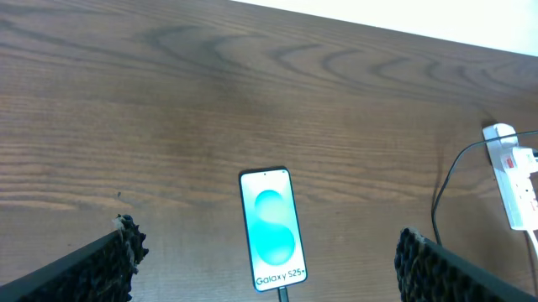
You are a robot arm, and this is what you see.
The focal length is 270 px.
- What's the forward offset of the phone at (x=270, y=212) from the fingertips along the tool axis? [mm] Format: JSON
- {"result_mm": 233}
